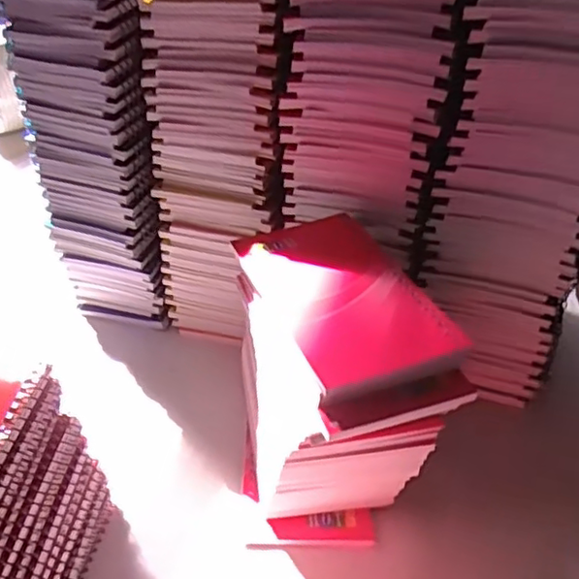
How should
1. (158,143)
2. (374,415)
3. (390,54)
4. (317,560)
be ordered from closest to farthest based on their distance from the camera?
1. (374,415)
2. (390,54)
3. (317,560)
4. (158,143)

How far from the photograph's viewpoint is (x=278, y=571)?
1.244ft

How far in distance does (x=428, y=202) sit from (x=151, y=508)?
262mm

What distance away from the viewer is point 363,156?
394mm

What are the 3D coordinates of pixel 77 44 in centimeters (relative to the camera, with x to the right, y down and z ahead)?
(-13.5, -15.6, 39.7)

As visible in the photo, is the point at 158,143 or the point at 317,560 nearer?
the point at 317,560

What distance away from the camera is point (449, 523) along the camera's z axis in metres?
0.41

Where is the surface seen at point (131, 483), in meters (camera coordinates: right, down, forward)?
(-0.106, 0.129, 0.416)

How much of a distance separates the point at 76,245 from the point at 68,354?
0.09 metres

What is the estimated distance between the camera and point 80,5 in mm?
383

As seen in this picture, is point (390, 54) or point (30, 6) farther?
point (30, 6)

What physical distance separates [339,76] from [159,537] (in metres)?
0.30

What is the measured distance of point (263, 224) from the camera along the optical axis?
444 mm

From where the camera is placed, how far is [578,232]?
0.38 metres

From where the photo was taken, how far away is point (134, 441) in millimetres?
441

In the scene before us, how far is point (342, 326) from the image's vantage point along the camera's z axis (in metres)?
0.33

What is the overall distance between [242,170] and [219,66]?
0.220 feet

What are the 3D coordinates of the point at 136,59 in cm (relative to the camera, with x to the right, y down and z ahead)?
(-10.1, -15.1, 41.3)

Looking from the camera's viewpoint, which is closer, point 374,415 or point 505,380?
point 374,415

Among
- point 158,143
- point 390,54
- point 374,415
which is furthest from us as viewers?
point 158,143

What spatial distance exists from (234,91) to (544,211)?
19.7 cm

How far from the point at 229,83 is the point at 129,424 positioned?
0.24 m

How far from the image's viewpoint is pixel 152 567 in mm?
376
